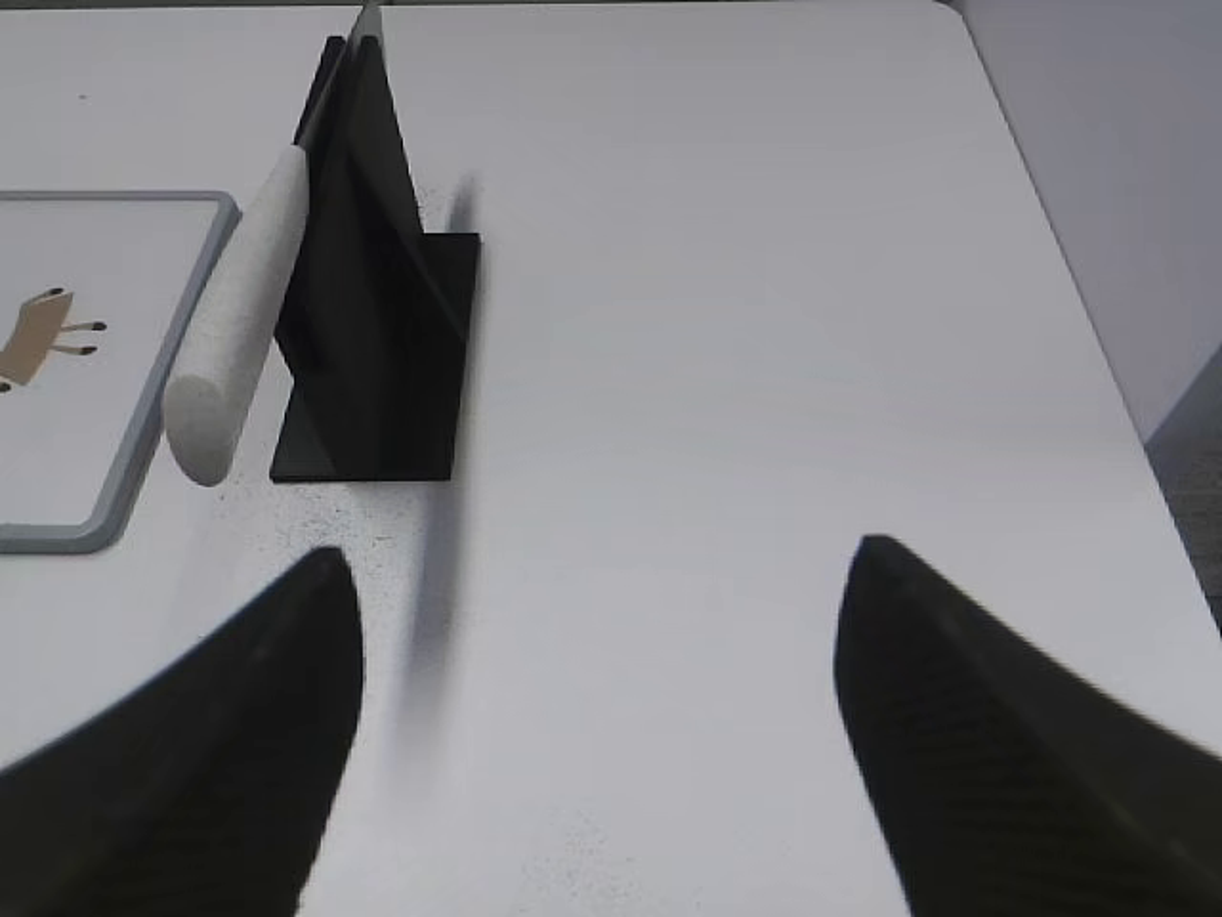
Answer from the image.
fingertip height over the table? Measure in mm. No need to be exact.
225 mm

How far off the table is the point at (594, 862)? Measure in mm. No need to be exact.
0 mm

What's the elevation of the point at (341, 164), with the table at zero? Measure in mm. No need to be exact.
113 mm

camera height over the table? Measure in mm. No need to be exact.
337 mm

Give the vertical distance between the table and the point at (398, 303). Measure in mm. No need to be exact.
36 mm

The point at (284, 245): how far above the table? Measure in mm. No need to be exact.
131 mm

